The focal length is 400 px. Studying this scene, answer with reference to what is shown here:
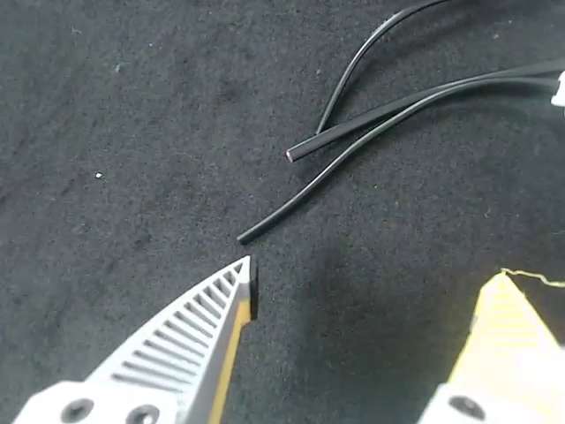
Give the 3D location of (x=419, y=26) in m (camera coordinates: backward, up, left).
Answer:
(-0.170, 0.076, -0.062)

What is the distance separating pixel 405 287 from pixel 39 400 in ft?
0.39

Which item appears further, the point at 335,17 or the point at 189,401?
the point at 335,17

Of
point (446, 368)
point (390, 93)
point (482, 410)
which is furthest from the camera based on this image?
point (390, 93)

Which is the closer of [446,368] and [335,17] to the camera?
[446,368]

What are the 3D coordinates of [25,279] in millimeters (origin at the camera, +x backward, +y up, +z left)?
(-171, -31, 105)

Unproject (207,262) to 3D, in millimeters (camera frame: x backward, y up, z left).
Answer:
(-162, -22, 27)

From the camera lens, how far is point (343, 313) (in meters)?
0.15

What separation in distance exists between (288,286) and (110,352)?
0.07 m

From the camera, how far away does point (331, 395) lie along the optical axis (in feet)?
0.47

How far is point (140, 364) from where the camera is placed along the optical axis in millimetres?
86

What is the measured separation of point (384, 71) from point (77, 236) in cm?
14.7

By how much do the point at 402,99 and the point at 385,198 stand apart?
1.63 inches

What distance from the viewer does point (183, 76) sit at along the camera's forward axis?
0.18m

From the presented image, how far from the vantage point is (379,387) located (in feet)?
0.47

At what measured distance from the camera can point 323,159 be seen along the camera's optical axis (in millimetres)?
164

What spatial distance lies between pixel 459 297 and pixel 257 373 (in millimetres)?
79

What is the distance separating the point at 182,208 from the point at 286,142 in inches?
2.04

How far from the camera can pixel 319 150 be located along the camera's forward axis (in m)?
0.17

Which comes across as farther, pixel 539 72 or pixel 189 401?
pixel 539 72

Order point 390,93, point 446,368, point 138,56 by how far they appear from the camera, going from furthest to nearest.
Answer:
1. point 138,56
2. point 390,93
3. point 446,368

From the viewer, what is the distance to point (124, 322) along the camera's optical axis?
0.16 meters

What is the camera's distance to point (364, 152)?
16.2 centimetres
